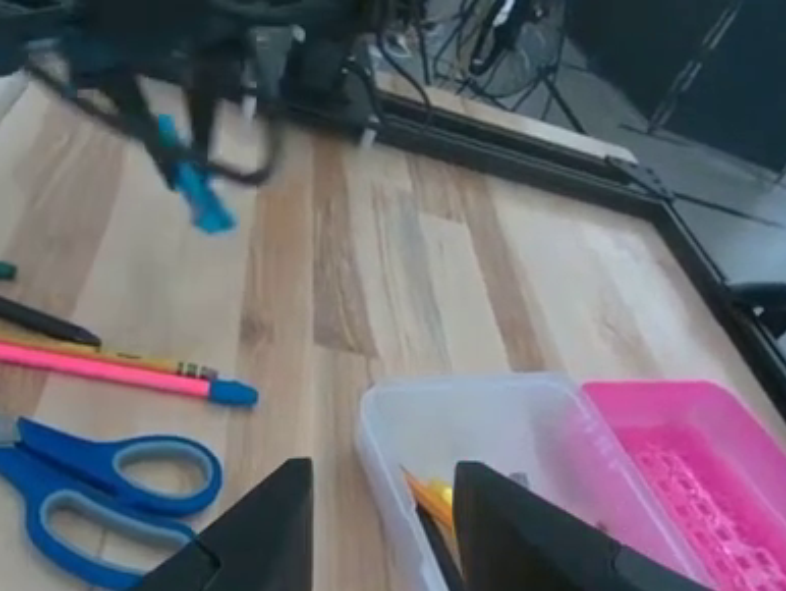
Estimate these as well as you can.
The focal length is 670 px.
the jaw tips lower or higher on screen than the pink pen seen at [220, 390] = lower
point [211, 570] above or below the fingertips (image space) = below
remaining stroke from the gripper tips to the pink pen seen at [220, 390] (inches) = 8
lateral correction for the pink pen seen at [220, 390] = left
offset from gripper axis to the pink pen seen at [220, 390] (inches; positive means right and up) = [-2, -3]
